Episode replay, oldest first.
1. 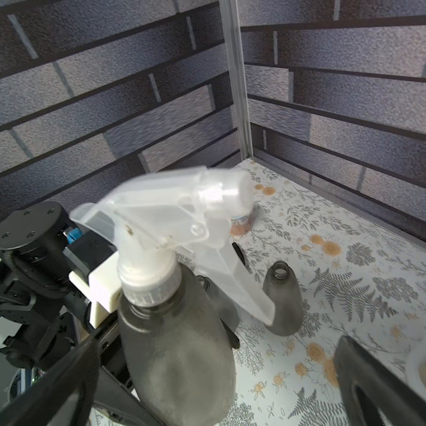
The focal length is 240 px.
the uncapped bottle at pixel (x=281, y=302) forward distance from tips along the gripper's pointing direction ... 23.2 centimeters
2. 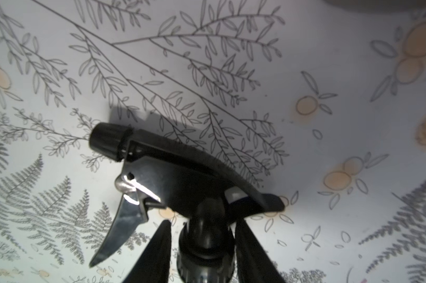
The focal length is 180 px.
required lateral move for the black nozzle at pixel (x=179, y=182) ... Left
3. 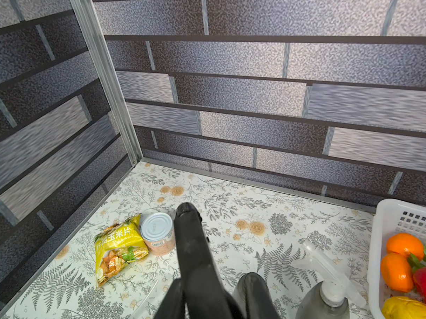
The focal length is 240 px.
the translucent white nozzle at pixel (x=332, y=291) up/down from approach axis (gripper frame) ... Down: 20.9 centimeters
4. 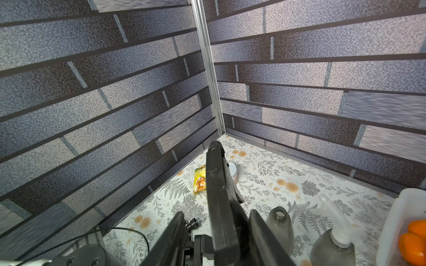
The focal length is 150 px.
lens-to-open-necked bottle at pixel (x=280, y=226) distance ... 35.1 centimeters
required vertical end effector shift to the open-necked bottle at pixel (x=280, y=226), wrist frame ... Down: 25.1 centimeters
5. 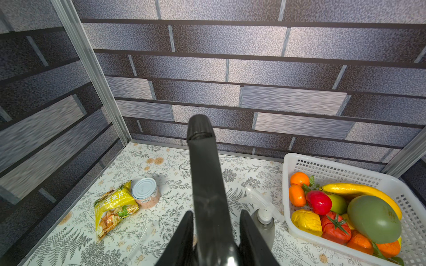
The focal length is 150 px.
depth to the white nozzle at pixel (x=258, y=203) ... 31.4 centimeters
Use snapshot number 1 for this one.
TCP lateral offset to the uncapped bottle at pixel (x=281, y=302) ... Right: 10.9 centimeters
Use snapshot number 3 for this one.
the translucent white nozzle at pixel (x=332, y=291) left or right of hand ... Right
